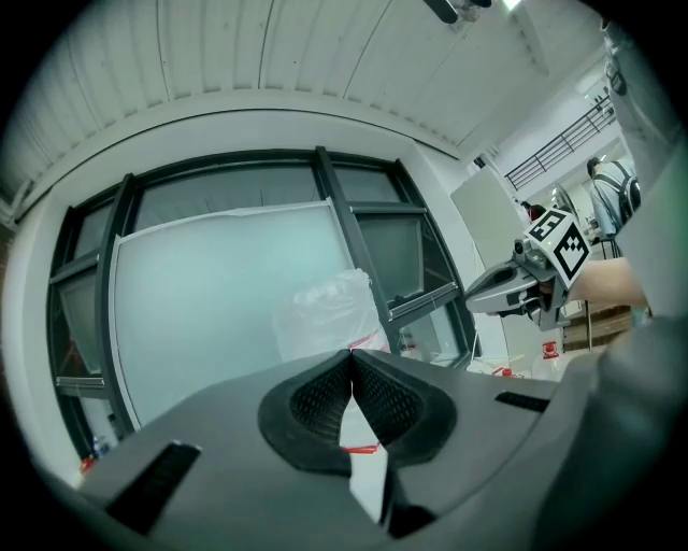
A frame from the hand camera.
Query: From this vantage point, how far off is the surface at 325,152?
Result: 46.6 inches
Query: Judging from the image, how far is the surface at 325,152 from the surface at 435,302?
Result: 60.5 inches
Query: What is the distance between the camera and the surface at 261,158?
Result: 41.3 inches
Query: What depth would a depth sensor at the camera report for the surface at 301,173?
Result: 48.8 inches
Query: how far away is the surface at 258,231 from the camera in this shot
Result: 35.4 inches
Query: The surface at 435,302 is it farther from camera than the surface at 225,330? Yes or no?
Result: Yes
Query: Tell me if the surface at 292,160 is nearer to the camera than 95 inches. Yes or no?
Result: Yes
